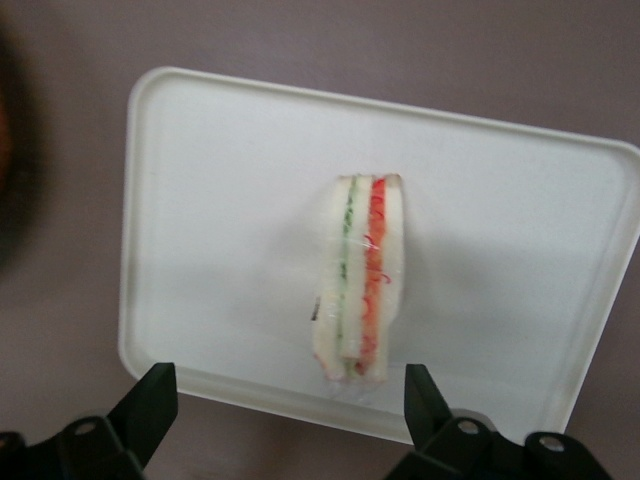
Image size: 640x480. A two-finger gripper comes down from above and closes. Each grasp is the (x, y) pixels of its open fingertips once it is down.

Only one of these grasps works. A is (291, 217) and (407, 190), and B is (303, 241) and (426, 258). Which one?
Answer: B

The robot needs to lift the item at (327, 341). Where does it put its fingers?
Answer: [[308, 264], [419, 275]]

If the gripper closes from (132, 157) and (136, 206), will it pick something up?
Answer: No

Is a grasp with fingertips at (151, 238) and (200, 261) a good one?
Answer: No

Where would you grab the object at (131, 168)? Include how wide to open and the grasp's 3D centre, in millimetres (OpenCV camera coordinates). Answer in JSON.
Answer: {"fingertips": [[119, 182], [149, 189]], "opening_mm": 27, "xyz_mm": [-153, -48, 314]}

